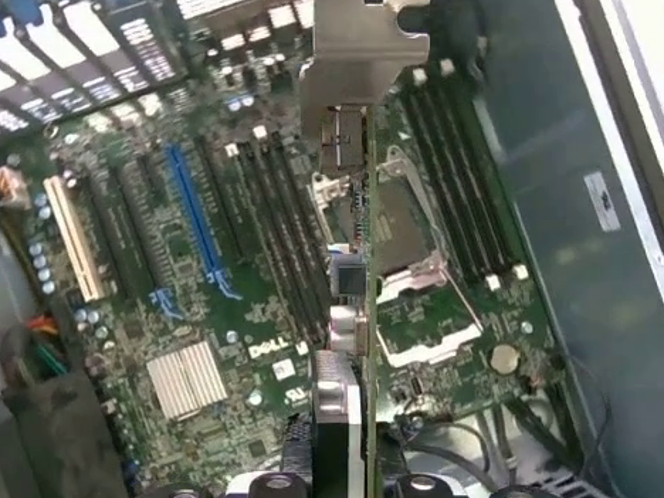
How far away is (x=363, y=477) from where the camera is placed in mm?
127

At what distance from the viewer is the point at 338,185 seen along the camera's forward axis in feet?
1.270

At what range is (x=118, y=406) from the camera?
37.2 centimetres

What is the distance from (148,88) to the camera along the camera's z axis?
38.3 cm

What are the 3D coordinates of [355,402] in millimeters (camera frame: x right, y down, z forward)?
(5, 36, 131)

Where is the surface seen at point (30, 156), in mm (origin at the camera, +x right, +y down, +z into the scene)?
(-207, -63, 378)

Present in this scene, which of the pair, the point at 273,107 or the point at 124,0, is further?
the point at 273,107

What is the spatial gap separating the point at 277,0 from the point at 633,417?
0.335 metres

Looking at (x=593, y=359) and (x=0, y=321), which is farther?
(x=593, y=359)

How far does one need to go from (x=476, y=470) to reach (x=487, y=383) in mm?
81

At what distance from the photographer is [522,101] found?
331 mm

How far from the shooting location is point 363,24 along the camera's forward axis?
0.123 metres

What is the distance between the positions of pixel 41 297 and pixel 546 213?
33.5cm

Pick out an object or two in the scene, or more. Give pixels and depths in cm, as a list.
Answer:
- motherboard [203,336]: 37.7 cm
- bracket [355,46]: 12.3 cm
- gpu [345,351]: 15.2 cm
- CPU socket [416,266]: 38.6 cm

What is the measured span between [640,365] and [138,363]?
30.5cm

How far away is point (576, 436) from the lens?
1.318 feet

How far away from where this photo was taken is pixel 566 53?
257mm

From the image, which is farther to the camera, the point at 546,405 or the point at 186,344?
the point at 546,405
